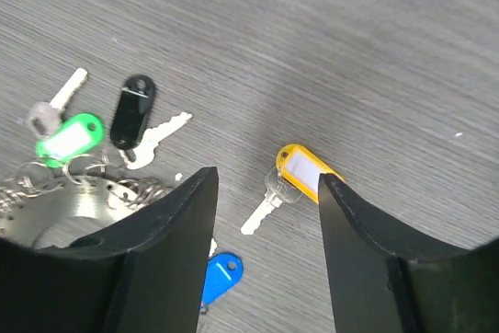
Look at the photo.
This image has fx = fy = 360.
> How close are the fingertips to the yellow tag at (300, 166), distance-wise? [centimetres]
7.0
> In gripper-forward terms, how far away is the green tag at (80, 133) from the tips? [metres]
0.067
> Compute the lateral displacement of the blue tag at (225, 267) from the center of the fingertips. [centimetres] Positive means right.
-2.7
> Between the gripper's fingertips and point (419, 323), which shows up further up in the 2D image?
the gripper's fingertips
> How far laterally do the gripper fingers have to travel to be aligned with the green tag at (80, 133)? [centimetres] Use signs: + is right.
-12.0
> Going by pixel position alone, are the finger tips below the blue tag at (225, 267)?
no
